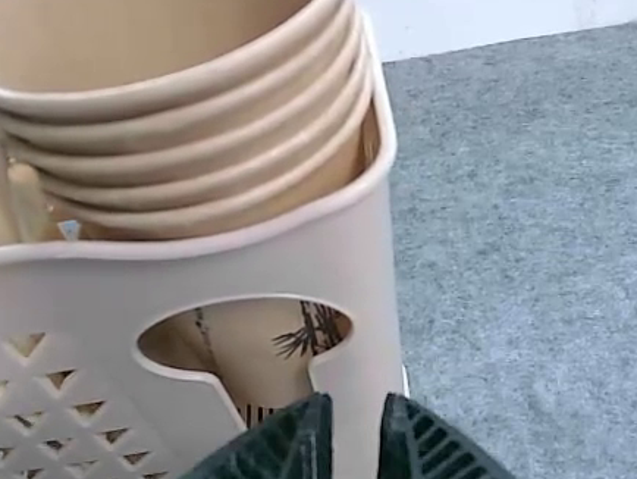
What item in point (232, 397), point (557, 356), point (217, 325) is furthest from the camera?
point (557, 356)

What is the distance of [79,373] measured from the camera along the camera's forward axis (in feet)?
0.529

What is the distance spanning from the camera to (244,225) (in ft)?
0.420

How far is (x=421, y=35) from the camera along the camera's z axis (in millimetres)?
475

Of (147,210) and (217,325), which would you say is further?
(217,325)

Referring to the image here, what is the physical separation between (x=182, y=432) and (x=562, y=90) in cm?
34.3

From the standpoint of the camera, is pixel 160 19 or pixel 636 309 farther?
pixel 636 309

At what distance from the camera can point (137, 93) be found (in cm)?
10.5

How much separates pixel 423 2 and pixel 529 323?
0.264m

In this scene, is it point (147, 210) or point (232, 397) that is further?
point (232, 397)

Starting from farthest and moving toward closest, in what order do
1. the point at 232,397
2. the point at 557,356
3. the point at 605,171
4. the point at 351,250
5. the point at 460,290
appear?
the point at 605,171, the point at 460,290, the point at 557,356, the point at 232,397, the point at 351,250

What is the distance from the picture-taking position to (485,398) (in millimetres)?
264

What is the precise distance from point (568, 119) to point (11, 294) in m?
0.349

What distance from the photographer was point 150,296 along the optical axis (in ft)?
0.455

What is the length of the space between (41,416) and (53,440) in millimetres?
13

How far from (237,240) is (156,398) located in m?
0.067

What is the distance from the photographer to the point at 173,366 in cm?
17.0

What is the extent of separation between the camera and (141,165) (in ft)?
0.375

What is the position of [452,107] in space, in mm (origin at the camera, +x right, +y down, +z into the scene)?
(87, -85, 429)

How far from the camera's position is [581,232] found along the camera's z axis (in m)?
0.327

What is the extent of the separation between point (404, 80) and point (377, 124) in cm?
34.2

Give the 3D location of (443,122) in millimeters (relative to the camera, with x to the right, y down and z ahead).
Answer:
(79, -73, 417)

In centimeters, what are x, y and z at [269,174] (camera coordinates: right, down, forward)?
(-0.9, -1.2, 12.1)
